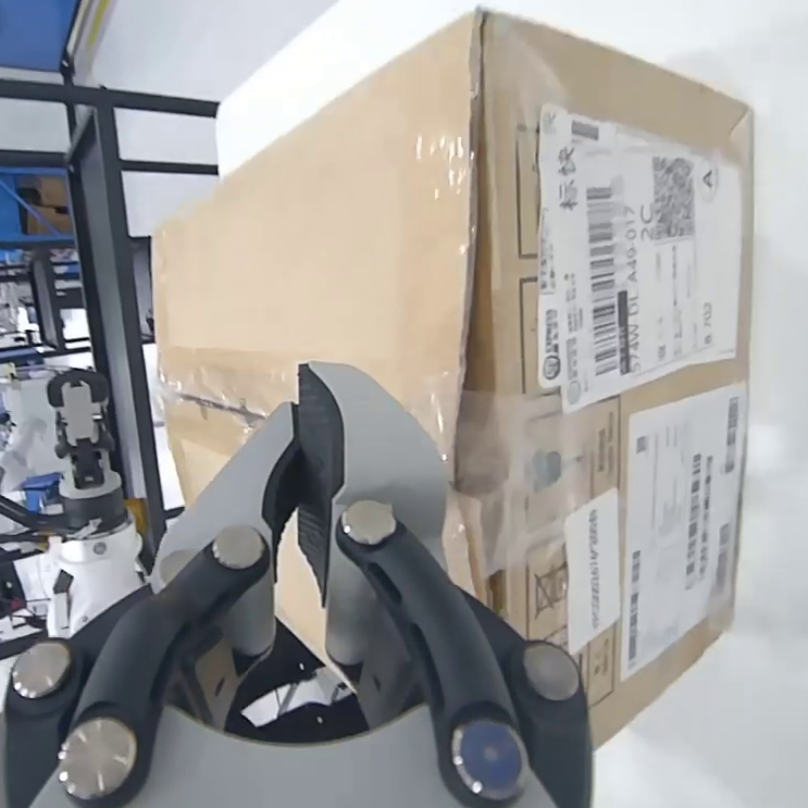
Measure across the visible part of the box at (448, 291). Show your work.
Physical span ≈ 26.5 cm
Endpoints: (238, 167), (743, 465)
Span in pixels = sqrt((743 - 238)^2 + (465 - 167)^2) = 586 px
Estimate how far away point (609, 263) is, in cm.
16.4
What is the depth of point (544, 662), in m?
0.07
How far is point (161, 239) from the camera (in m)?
0.38
